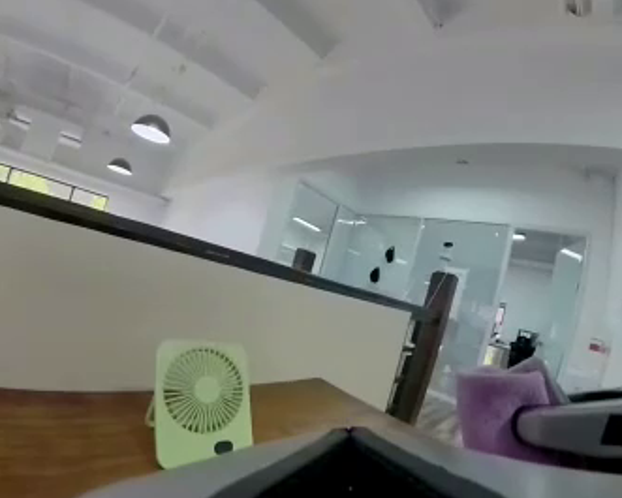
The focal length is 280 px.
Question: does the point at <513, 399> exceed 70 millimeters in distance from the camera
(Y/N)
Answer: Y

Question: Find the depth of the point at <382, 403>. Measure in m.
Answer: Roughly 1.057 meters.

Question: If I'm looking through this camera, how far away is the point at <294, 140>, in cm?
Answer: Roughly 330.5 centimeters.

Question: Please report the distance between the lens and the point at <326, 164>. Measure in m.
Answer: The camera is 2.944 meters from the point at <326, 164>.

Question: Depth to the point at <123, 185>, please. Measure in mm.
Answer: The point at <123, 185> sits about 5056 millimeters away.

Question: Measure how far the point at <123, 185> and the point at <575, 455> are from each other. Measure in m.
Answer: I'd say 6.369 meters.

